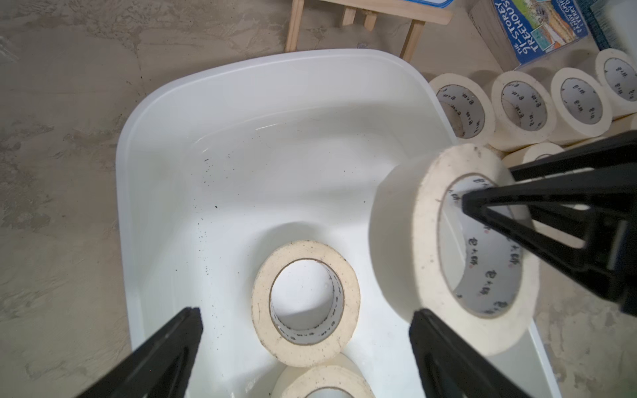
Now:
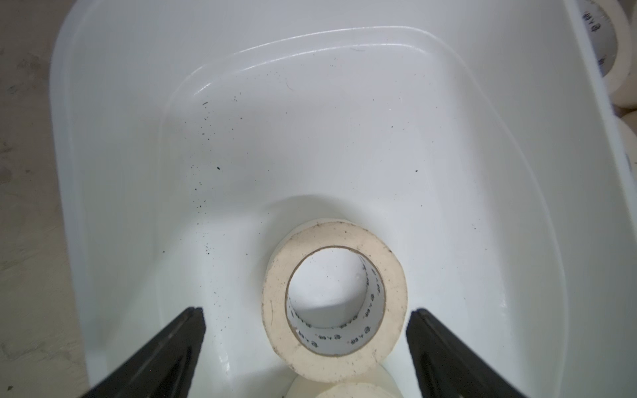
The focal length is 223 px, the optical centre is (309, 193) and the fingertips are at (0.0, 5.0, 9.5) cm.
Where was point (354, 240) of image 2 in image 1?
[318, 253]
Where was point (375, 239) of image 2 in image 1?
[334, 251]
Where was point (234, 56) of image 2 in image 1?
[228, 127]
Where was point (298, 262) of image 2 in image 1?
[277, 272]
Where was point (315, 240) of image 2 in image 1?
[289, 255]
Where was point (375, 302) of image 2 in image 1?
[338, 302]
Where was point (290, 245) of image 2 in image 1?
[271, 259]
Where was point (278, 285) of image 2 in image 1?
[263, 290]
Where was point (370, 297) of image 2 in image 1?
[335, 299]
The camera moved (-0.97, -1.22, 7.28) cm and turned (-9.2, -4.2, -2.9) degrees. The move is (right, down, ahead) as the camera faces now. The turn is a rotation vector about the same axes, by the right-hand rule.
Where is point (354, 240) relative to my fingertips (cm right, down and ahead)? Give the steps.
Same point in image 1: (318, 253)
Lens distortion: small, but non-square pixels can throw off triangulation
Depth ≈ 17.6 cm
Right of the camera ≈ 3.6 cm
Down from the camera ≈ 3.5 cm
From the fingertips = (right, down, depth) − fingertips = (3.6, 3.5, 17.6) − (0.0, 5.0, 9.5) = (3.6, -1.5, 8.1) cm
Between the fingers? no
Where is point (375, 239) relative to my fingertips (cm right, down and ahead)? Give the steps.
Same point in image 1: (334, 251)
Lens distortion: small
Corrected for the turn = (334, 251) rotated by (9.2, 4.2, 2.9) degrees = (348, 216)
Disparity in x = 348 − 375 = -27 px
Pixels from centre = 348 − 309 = 39 px
Depth = (focal length × move right − pixels from centre × move ahead) ÷ disparity = (223 × (-0.97) − 39 × 7.28) ÷ (-27) = (-216.31 − 283.92) ÷ (-27) = -500.23 ÷ (-27) = 18.5 cm
Right of the camera ≈ 5.5 cm
Down from the camera ≈ 3.6 cm
From the fingertips = (right, down, depth) − fingertips = (5.5, 3.6, 18.5) − (0.0, 5.0, 9.5) = (5.5, -1.4, 9.0) cm
Between the fingers? no
